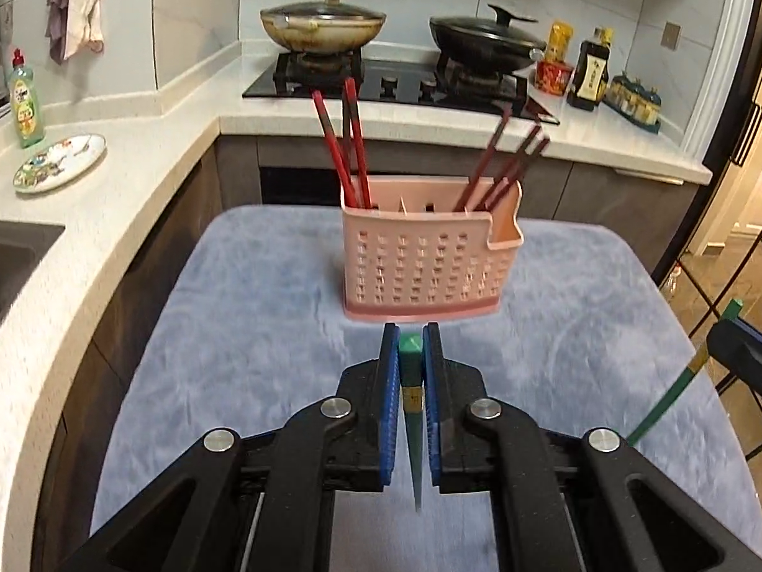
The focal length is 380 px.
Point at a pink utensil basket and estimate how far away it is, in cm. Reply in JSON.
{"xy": [415, 263], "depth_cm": 37.5}
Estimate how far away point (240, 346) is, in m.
0.364
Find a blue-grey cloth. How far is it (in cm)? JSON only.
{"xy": [253, 339], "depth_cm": 37.3}
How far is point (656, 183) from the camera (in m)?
0.904
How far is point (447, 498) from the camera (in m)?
0.266
